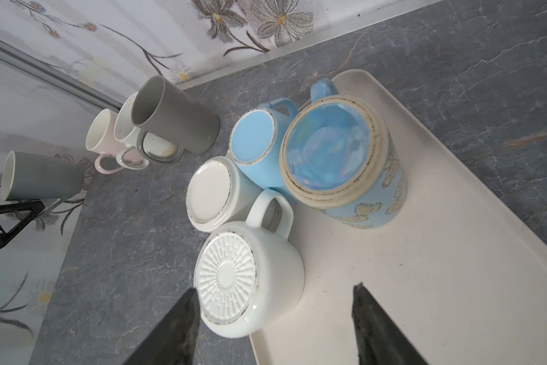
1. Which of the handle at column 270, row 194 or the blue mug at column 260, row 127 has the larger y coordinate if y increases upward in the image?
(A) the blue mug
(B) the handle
A
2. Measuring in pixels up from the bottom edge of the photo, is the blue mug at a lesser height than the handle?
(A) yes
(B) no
B
